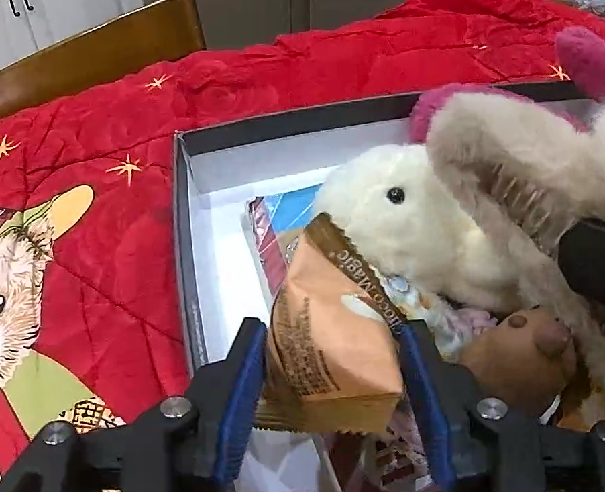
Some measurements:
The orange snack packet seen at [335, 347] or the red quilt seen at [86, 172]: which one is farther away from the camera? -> red quilt
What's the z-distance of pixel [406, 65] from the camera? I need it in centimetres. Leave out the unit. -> 28.2
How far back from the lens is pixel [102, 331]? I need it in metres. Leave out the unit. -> 0.162
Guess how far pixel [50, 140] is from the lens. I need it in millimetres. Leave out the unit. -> 243
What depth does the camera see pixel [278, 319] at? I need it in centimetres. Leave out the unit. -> 10.7
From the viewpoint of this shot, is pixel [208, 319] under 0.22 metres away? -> yep
